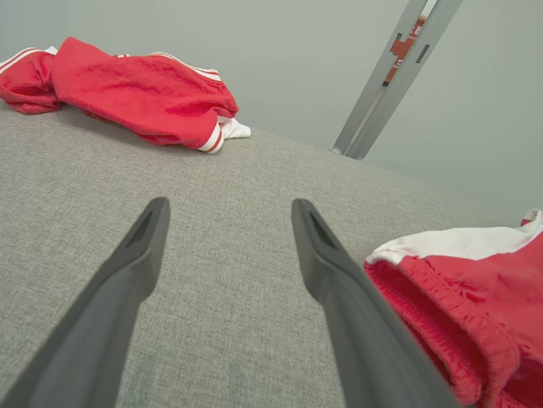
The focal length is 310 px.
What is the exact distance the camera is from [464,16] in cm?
57.1

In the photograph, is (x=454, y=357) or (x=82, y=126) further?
(x=82, y=126)

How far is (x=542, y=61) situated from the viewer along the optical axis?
0.61 meters

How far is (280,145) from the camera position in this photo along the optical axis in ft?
1.27

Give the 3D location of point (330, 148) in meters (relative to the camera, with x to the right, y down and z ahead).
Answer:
(0.138, -0.133, 0.749)

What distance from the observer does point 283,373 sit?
174mm

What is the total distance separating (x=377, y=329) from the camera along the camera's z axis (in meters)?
0.07

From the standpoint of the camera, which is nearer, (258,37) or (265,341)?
(265,341)

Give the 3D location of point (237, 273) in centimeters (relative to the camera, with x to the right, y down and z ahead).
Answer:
(-2.3, 4.7, 21.0)

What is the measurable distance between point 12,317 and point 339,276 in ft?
0.56

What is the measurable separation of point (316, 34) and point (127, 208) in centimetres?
54.7

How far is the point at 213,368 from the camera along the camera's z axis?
0.532ft

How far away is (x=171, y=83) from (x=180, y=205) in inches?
6.23

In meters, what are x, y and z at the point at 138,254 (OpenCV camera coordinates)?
(-0.035, 0.013, 0.077)

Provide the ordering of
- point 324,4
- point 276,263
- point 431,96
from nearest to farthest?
point 276,263
point 324,4
point 431,96

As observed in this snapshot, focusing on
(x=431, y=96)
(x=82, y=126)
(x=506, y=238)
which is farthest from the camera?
(x=431, y=96)

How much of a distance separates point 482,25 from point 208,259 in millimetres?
664

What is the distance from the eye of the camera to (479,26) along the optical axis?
580 millimetres

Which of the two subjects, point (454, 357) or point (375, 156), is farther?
point (375, 156)

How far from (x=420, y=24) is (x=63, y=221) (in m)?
0.67

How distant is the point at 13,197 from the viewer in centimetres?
19.1

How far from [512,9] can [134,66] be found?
650 mm

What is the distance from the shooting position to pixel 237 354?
0.17 m
